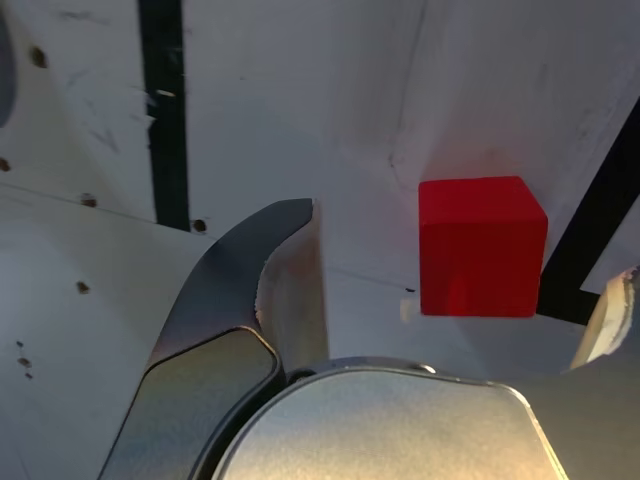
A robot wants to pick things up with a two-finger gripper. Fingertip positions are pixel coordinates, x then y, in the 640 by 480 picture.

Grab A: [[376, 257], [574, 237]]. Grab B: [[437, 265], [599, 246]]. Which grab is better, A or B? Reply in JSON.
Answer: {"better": "A", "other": "finger_hits_object"}

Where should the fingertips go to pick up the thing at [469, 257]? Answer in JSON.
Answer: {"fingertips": [[390, 231], [555, 230]]}

